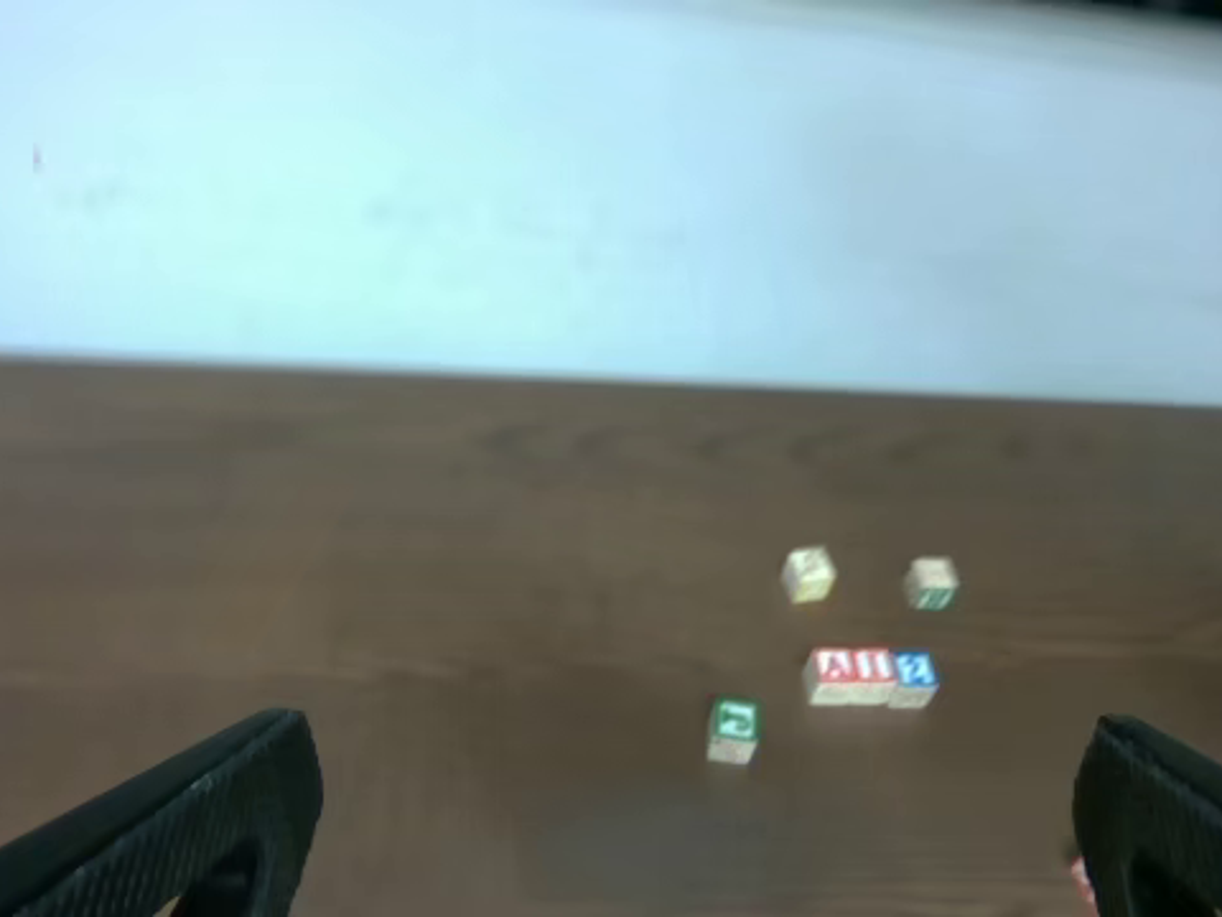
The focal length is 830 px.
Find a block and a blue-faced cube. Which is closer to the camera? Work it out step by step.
Block: at (731, 722), depth ≈ 56.1 cm
Blue-faced cube: at (930, 576), depth ≈ 68.4 cm
Comparison: 56.1 < 68.4
Closer: block
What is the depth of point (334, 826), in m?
0.504
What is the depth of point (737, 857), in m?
0.524
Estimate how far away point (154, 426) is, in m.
0.727
